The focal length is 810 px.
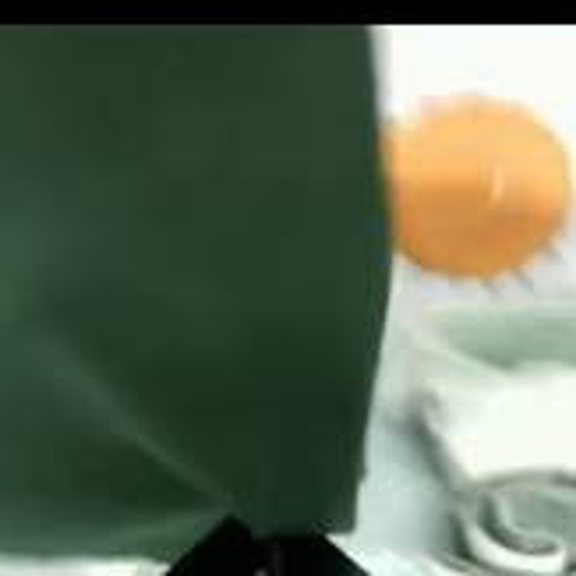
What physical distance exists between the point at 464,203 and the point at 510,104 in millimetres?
24

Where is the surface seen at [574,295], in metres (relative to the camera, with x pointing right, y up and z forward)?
(0.066, -0.002, 0.192)

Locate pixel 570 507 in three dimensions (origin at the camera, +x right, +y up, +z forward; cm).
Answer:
(7.2, -5.6, 20.6)

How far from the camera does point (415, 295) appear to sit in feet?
0.647

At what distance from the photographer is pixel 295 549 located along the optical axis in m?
0.158

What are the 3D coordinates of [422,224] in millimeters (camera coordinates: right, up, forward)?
(31, 14, 188)

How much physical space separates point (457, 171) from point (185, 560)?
0.326 feet

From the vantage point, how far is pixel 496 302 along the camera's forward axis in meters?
0.195

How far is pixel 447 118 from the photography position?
17.2 centimetres

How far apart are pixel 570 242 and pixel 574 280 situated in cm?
1.0

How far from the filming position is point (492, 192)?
0.181 meters

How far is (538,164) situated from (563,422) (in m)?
0.063

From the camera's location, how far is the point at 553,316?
19.3 centimetres

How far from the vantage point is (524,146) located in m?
0.174

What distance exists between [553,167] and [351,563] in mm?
92

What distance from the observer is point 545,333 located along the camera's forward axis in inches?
7.58

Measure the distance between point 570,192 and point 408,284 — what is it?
41 mm

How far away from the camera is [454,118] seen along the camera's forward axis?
172 millimetres
